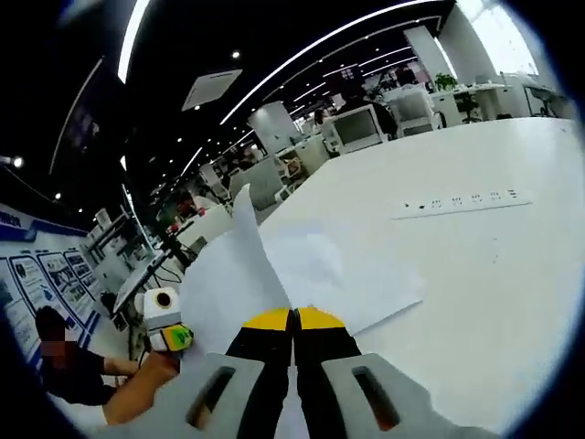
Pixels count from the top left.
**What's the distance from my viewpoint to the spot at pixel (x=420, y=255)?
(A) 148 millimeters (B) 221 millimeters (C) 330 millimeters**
B

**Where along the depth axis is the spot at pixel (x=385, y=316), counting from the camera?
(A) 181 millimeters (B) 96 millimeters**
A

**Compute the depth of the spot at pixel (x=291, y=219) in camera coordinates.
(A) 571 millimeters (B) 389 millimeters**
A

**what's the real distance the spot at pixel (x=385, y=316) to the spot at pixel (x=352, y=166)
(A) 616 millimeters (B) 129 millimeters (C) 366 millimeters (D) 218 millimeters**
A

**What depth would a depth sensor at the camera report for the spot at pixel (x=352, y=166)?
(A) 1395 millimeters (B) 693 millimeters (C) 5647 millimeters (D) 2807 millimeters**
B

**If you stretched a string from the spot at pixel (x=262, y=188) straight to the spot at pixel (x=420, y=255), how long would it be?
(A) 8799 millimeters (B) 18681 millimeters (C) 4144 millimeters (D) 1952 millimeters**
D

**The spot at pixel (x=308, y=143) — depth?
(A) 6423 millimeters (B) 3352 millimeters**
B

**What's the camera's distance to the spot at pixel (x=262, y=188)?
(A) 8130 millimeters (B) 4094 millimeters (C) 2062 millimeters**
C

